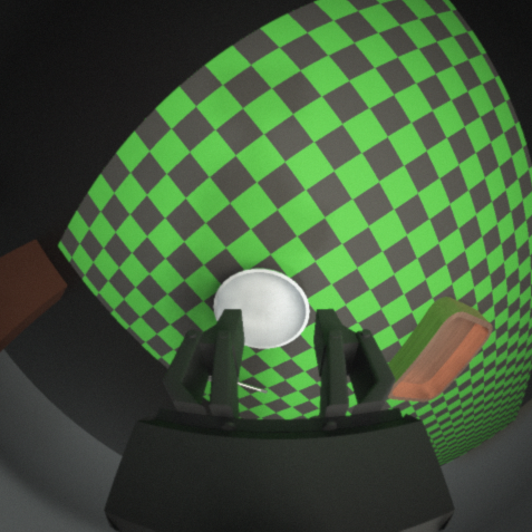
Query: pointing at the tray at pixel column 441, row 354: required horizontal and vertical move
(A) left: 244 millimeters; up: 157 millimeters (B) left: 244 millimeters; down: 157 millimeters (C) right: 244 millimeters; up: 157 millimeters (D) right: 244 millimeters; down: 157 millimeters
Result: D
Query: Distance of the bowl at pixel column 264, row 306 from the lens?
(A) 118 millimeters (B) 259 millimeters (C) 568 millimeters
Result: B
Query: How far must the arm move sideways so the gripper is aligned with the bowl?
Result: Left: 15 millimeters.
